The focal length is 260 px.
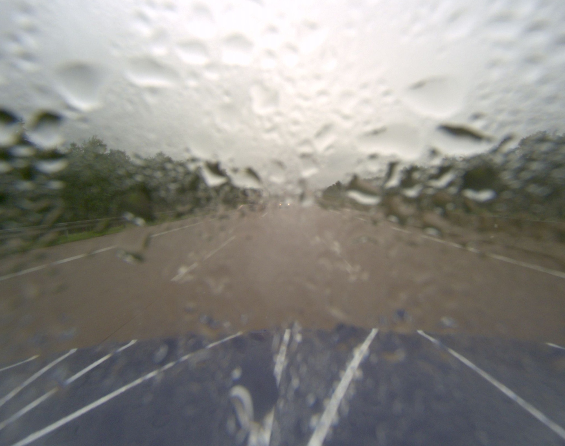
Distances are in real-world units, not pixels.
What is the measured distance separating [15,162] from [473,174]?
274ft

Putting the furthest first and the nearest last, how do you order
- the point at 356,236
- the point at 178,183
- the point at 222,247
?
the point at 178,183 > the point at 356,236 > the point at 222,247

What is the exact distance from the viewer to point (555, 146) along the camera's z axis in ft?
161

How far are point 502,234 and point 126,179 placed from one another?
41.9 metres

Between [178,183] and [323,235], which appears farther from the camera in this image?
[178,183]

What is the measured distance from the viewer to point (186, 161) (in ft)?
228

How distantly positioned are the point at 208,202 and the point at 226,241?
66333mm

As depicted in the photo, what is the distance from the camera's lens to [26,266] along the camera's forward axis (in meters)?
7.39

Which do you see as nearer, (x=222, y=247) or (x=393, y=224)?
(x=222, y=247)

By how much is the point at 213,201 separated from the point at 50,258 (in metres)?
69.4

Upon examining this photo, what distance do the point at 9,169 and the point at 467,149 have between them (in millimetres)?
91649

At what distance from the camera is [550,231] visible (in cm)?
590

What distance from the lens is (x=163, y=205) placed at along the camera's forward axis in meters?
49.9

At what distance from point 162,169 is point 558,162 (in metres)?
79.8

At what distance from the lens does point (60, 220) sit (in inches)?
1140

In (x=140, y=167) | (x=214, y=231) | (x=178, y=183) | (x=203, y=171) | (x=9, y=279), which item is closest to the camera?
(x=9, y=279)

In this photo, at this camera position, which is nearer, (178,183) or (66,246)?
(66,246)

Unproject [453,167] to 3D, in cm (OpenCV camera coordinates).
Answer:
(4848, -1584, 7045)

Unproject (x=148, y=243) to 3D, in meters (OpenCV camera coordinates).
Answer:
(-5.48, 0.79, 10.77)

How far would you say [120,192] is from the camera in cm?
3596

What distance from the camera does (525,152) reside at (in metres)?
52.9

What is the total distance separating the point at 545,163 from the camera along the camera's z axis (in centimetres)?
5023

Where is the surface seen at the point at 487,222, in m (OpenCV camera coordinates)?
(6.26, -0.03, 7.72)
